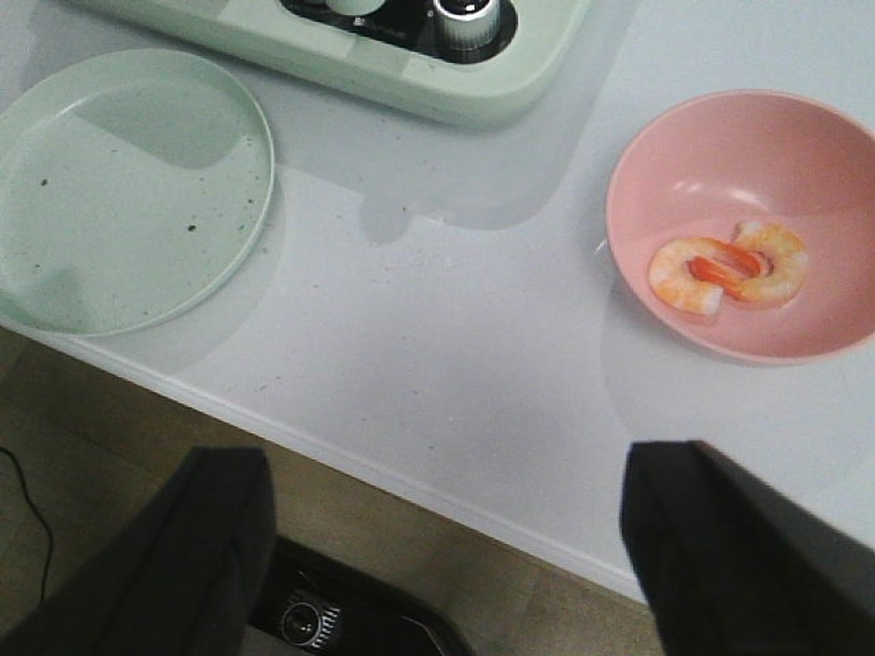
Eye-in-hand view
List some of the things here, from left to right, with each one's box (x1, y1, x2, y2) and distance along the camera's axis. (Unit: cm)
- light green plate: [0, 49, 273, 335], 40.1 cm
- light green appliance: [71, 0, 591, 127], 34.2 cm
- pink bowl: [607, 90, 875, 364], 34.7 cm
- orange shrimp: [648, 238, 762, 316], 34.1 cm
- orange shrimp: [690, 221, 809, 305], 34.2 cm

